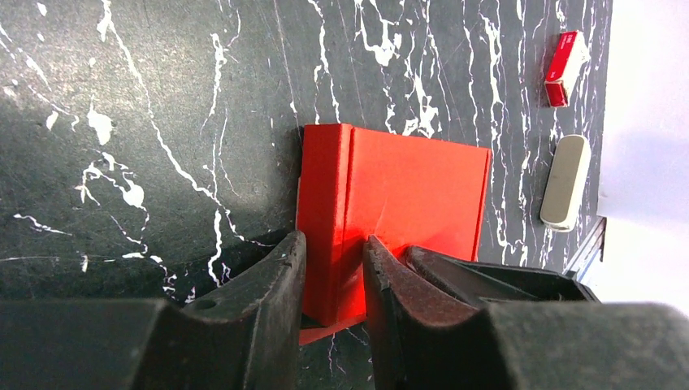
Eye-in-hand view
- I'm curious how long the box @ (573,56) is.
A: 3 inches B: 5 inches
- A
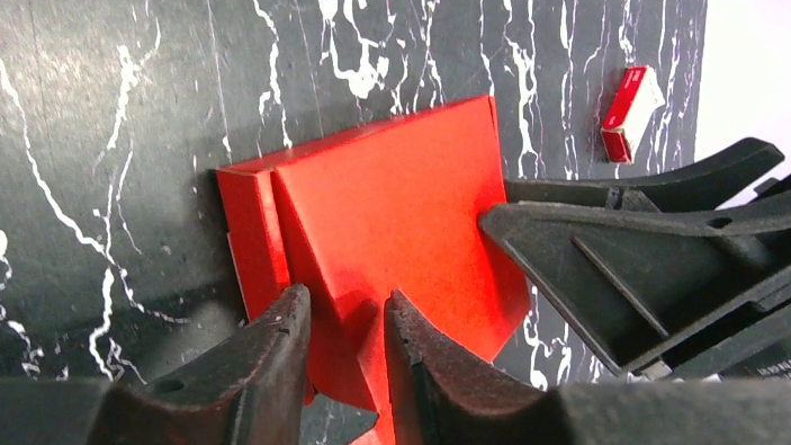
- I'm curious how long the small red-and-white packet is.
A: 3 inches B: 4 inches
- A
